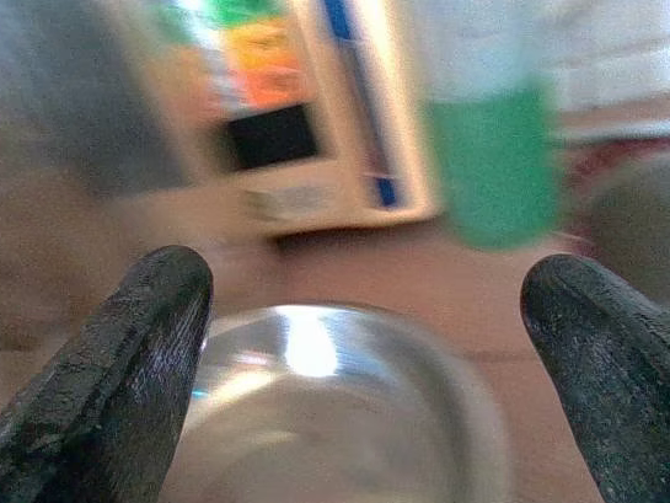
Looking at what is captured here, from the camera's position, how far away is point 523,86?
0.725ft

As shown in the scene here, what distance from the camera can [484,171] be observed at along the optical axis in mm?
242

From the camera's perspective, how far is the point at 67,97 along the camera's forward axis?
0.699 feet

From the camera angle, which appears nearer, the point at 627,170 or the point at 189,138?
the point at 189,138

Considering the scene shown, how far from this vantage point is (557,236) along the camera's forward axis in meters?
0.260

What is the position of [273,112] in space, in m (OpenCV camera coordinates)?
(-0.032, -0.072, 0.257)

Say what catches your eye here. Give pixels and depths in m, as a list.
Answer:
- bowl (336, 418): 0.199 m

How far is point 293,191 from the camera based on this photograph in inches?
11.06

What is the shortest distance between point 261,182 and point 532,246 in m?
0.152

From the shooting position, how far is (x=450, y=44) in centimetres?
21.5

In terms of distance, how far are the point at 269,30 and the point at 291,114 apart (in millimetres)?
42

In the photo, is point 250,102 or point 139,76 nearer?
point 139,76

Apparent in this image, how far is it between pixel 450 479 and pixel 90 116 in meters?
0.206

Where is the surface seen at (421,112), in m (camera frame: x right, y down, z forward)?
(0.042, -0.068, 0.244)

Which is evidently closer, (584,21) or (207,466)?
(207,466)

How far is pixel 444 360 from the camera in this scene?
0.574 feet

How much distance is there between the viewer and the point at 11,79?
0.204 meters

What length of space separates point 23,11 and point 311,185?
14.8cm
